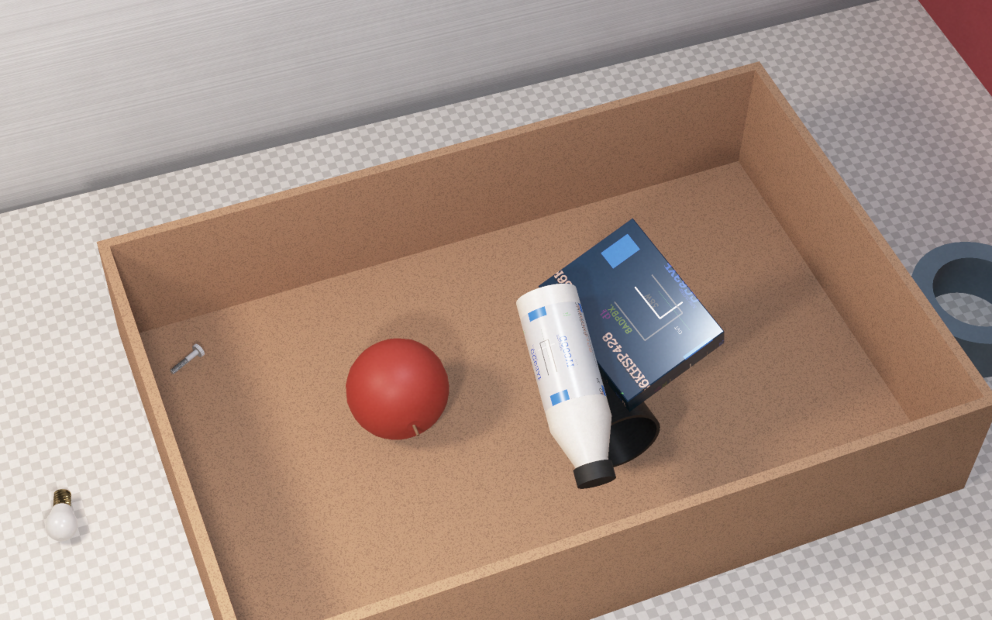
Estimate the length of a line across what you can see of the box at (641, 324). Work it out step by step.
Actual size ≈ 12.3 cm
Opposite edges: (587, 250), (678, 375)
Size in the image = √((678 - 587)² + (375 - 250)²) = 155 px
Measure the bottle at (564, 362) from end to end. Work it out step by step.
Actual size ≈ 15.6 cm
Opposite edges: (544, 286), (597, 485)
Size in the image = √((597 - 544)² + (485 - 286)²) = 206 px
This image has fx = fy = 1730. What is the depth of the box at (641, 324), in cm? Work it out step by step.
Distance from the camera = focal length × actual size / size in the image = 1730 × 12.3 / 155 = 137.3 cm
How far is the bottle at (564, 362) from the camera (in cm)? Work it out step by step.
Distance from the camera = focal length × actual size / size in the image = 1730 × 15.6 / 206 = 131.0 cm
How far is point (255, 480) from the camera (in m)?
1.397
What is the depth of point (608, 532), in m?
1.237
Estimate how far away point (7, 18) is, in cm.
143.3
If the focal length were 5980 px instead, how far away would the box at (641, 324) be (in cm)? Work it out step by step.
Distance from the camera = focal length × actual size / size in the image = 5980 × 12.3 / 155 = 474.5 cm
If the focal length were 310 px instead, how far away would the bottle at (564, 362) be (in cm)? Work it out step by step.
Distance from the camera = focal length × actual size / size in the image = 310 × 15.6 / 206 = 23.5 cm
